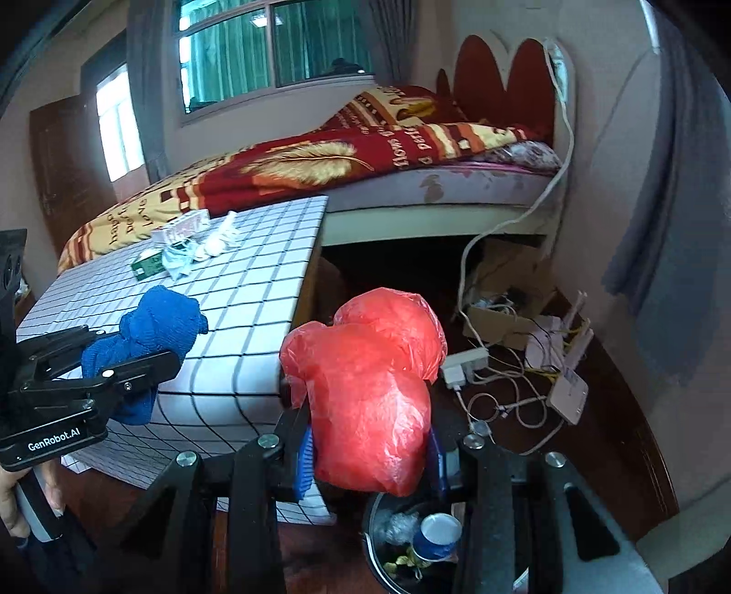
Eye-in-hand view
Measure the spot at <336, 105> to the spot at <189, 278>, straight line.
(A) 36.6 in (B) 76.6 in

(B) 76.6 in

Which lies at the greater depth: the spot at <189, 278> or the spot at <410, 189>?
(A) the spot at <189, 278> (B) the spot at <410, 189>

(B) the spot at <410, 189>

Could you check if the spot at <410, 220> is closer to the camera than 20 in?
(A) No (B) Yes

(A) No

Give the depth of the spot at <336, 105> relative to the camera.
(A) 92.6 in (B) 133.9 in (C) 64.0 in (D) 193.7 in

(C) 64.0 in

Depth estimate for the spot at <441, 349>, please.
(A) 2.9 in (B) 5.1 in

(B) 5.1 in

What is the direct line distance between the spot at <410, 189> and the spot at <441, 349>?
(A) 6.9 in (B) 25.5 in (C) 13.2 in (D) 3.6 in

(B) 25.5 in

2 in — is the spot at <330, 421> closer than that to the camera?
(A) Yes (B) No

(B) No

